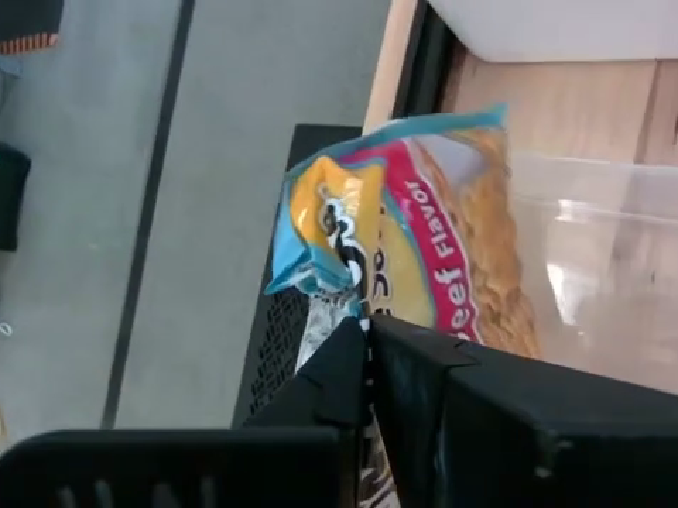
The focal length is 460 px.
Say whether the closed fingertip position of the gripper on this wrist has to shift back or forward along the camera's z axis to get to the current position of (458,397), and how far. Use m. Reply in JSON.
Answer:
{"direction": "back", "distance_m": 0.050}

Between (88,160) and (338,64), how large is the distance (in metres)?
1.119

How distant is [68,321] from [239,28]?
48.81 inches

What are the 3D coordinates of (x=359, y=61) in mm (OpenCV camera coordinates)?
(53, -507, 1208)

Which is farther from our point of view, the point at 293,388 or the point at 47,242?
the point at 47,242

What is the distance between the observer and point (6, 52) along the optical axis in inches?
85.15

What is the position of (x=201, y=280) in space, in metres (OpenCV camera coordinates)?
(-0.425, 0.081, 1.393)

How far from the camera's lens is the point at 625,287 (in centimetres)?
20.0

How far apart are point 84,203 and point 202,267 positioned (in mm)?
705

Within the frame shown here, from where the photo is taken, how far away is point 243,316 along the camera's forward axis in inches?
51.10

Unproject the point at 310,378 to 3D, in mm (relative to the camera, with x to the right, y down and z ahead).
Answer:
(-5, 20, 72)

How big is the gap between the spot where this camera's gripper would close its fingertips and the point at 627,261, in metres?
0.150

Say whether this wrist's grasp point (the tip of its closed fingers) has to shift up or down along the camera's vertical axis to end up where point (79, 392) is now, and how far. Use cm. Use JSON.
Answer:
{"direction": "down", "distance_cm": 48.9}

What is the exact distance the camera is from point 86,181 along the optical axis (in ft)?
5.706

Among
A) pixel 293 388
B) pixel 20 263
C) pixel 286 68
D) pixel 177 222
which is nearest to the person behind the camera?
pixel 293 388

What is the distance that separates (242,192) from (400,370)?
51.98 inches

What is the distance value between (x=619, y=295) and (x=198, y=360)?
1.321m

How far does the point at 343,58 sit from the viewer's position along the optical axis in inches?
48.43

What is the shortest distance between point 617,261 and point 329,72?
1.167m

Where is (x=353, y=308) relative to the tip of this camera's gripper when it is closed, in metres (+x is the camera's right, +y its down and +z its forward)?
(-0.002, -0.007, 0.001)

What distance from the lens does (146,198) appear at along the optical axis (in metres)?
1.560

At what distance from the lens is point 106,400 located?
1546 millimetres

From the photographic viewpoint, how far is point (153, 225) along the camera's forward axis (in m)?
1.525

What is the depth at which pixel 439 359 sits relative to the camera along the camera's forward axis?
0.069 m

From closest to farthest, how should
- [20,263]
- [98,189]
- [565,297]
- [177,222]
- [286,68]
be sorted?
[565,297] → [286,68] → [177,222] → [98,189] → [20,263]

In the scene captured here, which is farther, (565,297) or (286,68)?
(286,68)

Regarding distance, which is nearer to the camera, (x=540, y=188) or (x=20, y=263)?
(x=540, y=188)
